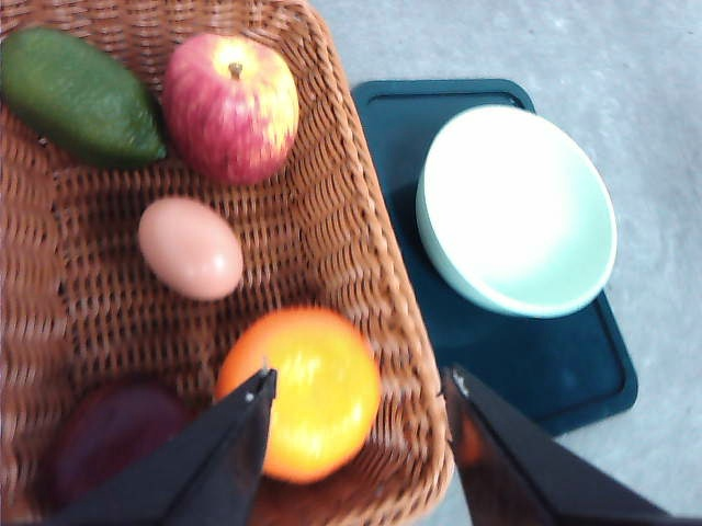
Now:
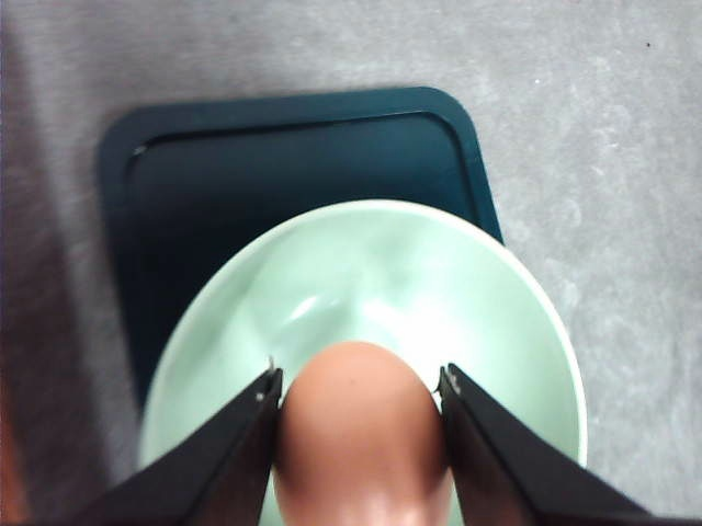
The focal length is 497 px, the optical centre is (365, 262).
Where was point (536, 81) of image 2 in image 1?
[562, 82]
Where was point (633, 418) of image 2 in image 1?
[640, 272]
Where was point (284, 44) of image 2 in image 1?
[426, 55]
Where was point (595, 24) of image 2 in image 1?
[592, 53]
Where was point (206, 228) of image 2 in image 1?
[400, 142]
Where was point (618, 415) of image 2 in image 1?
[630, 270]
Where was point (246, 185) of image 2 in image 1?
[416, 123]
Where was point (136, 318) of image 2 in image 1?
hidden
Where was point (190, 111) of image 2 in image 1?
[389, 83]
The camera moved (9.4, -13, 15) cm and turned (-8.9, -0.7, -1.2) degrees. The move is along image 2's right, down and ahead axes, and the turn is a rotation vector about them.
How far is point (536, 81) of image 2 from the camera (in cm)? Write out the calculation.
Same point in image 1: (562, 82)
Lens distortion: small
Without the rotation = (562, 82) rotated by (8.9, 0.7, 1.2) degrees = (589, -8)
Shift in y = -8 − 81 = -89 px
Pixels from centre = -8 − 262 = -270 px
Depth = (focal length × move down − pixels from centre × move ahead) ÷ shift = (497 × (-13) − (-270) × 15) ÷ (-89) = (-6461 − (-4050)) ÷ (-89) = -2411 ÷ (-89) = 27.1 cm
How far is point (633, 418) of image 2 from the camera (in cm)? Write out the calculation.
Same point in image 1: (640, 272)
Lens distortion: small
Without the rotation = (640, 272) rotated by (8.9, 0.7, 1.2) degrees = (651, 200)
Shift in y = 200 − 418 = -218 px
Pixels from centre = 200 − 262 = -62 px
Depth = (focal length × move down − pixels from centre × move ahead) ÷ shift = (497 × (-13) − (-62) × 15) ÷ (-218) = (-6461 − (-930)) ÷ (-218) = -5531 ÷ (-218) = 25.4 cm
